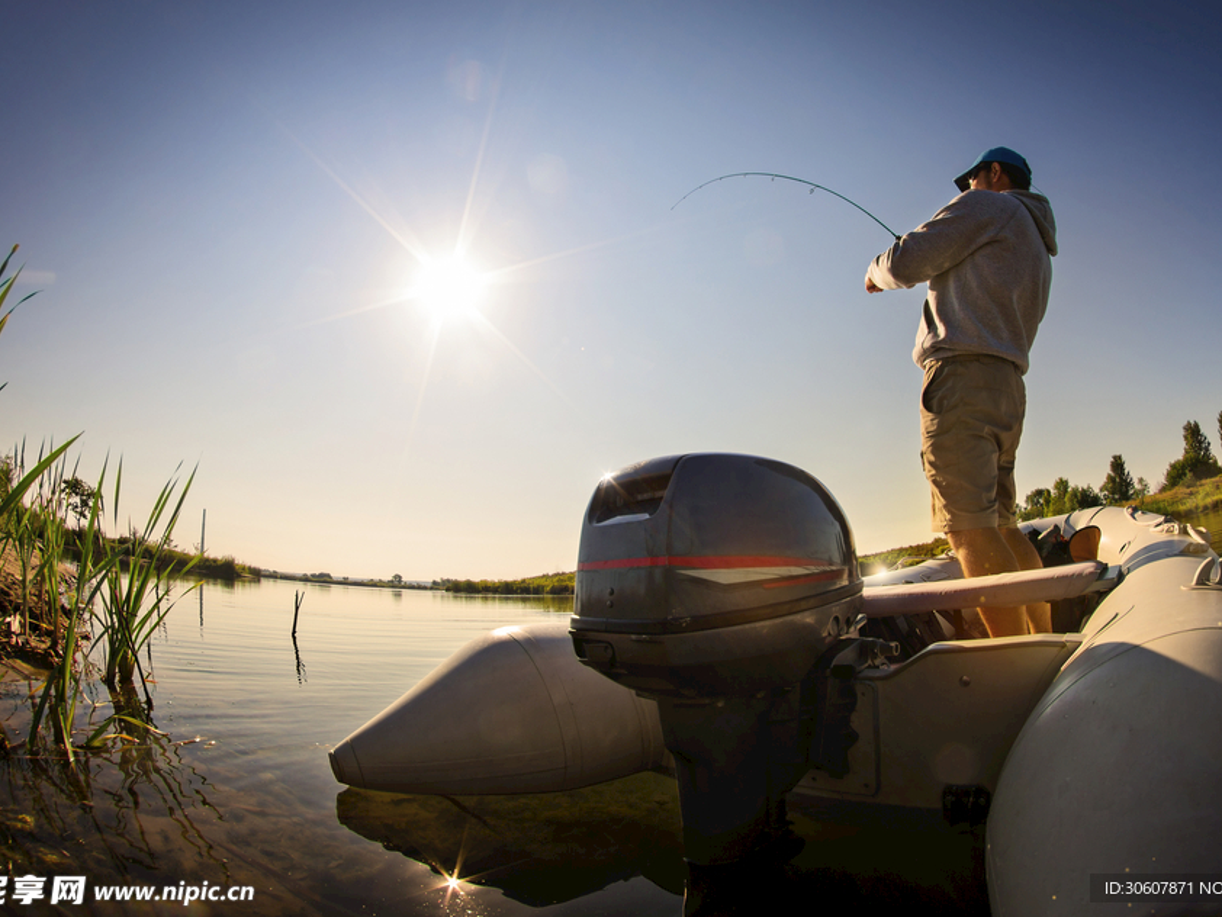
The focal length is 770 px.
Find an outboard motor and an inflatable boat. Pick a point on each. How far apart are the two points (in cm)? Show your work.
Outboard motor: pixel (726, 631), depth ≈ 143.6 cm
Inflatable boat: pixel (901, 692), depth ≈ 153.5 cm
Difference in the image plane ≈ 38.7 cm
Depth difference = 153.5 - 143.6 = 9.9 cm
Distance = √(difference in the image plane² + depth difference²) = √(38.7² + 9.9²) = 39.9 cm
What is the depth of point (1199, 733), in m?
1.051
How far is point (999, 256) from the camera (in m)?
2.221
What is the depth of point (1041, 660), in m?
1.475
